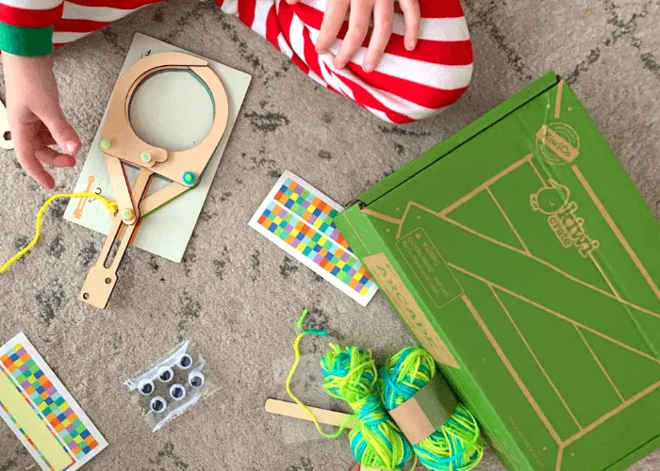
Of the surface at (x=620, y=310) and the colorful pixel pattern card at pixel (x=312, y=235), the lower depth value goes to the surface at (x=620, y=310).
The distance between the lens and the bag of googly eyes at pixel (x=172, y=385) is 0.79 m.
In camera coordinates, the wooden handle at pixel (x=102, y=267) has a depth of 0.79 m.
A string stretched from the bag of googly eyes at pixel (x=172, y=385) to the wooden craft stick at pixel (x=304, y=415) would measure 0.13 m.
